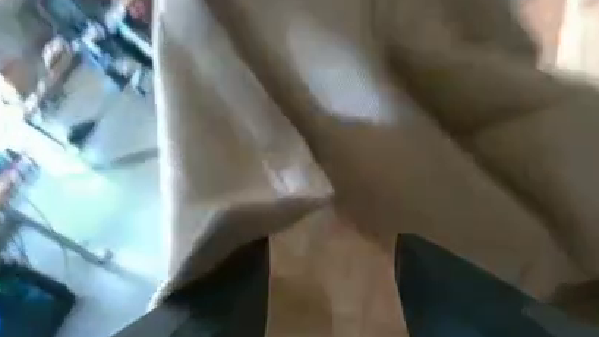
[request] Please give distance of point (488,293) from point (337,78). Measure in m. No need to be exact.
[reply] 0.08m
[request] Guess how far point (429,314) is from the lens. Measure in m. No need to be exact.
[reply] 0.09m
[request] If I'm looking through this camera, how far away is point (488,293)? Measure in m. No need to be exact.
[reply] 0.07m
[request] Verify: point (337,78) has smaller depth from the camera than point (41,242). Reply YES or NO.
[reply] YES
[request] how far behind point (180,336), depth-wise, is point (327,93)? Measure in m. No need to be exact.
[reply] 0.07m
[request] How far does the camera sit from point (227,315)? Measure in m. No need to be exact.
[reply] 0.07m
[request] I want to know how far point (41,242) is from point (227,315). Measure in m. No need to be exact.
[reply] 4.10m
